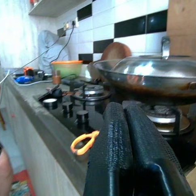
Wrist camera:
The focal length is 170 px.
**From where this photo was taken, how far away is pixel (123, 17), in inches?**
~35.9 inches

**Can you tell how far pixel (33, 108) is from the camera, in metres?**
~0.649 metres

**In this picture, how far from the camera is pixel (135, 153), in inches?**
~2.5 inches

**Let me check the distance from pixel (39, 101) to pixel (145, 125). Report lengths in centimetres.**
~72.1 centimetres

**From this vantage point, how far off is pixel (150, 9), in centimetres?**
~76.9 centimetres

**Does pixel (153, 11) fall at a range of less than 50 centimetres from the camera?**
No

